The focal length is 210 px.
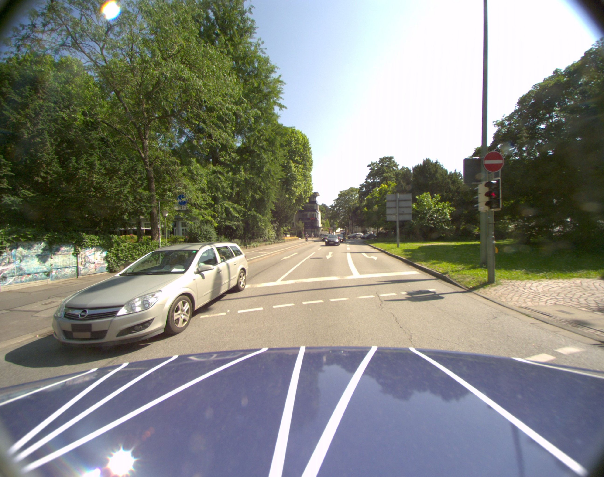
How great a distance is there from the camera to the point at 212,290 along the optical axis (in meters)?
4.57

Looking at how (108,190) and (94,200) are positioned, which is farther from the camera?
(94,200)

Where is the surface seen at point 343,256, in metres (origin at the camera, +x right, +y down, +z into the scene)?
(2.95, 1.17, 15.70)

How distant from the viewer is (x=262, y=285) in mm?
7456

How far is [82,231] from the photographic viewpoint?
975cm

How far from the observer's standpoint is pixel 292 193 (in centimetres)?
4960

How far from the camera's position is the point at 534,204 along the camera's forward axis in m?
11.5

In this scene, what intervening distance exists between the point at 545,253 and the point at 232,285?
650 inches

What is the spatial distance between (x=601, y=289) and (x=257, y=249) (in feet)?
71.1

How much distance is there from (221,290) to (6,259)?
23.1ft

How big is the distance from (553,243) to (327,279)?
21556 millimetres

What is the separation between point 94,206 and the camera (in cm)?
810

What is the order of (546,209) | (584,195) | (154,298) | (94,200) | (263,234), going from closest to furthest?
(154,298)
(94,200)
(584,195)
(546,209)
(263,234)

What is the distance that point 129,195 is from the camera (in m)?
8.75

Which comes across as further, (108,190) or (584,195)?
(584,195)

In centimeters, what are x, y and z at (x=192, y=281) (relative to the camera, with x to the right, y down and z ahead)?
(-210, 77, 403)

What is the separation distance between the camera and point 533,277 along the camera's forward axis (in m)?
6.92

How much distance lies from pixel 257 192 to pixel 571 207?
22.2 m

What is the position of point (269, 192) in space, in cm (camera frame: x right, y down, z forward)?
(-381, -535, 2366)

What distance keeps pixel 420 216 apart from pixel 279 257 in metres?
19.9

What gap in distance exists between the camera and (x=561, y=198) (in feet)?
37.2

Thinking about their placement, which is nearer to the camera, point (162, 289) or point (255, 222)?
point (162, 289)

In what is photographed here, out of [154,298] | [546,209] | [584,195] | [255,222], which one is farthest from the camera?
[255,222]
